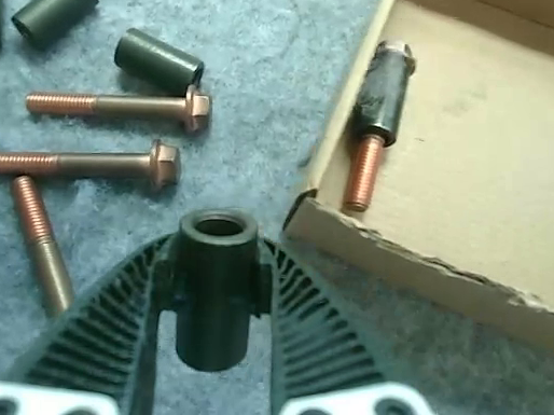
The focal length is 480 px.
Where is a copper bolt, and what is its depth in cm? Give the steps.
Position in the image: (41, 245)
Endpoints: (27, 249), (55, 240)
Size in pixels = sqrt((55 - 27)^2 + (249 - 240)^2) = 29 px
Real size: about 1.0 cm
Depth = focal length * real size / size in pixels = 480 * 1.0 / 29 = 16.6 cm
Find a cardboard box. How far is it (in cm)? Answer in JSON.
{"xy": [468, 225], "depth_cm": 19.3}
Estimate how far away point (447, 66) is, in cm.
22.1
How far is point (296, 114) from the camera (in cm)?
20.9
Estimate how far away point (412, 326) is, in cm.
17.8
